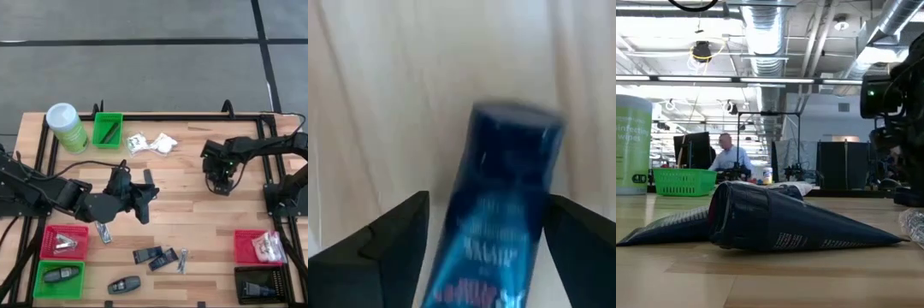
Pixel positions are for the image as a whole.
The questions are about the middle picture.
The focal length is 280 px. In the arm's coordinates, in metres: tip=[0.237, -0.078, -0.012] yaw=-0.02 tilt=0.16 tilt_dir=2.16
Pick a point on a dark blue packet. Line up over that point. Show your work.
Dark blue packet: pixel (506, 210)
Spot straight below the gripper: (486, 201)
Offset right in the image ≈ 0.006 m
Offset up in the image ≈ 0.007 m, after correcting for the viewing angle (in raw pixels, the point is below the landing spot)
Image right, in the arm's axes = (cos(yaw), sin(yaw)) = (cos(-0.02), sin(-0.02)) = (1.000, -0.020)
Image up, in the arm's axes = (-sin(yaw), cos(yaw)) = (0.020, 1.000)
Move = offset right × image right + offset up × image up = 0.006 × (1.000, -0.020) + 0.007 × (0.020, 1.000) = (0.006, 0.007) m
Goal = tip + move = (0.237, -0.078) + (0.006, 0.007) = (0.243, -0.071) m
Length of the move = √(0.006² + 0.007²) = 0.009 m
Already lined up (within 0.02 m)? 0.009 < 0.02, so yes
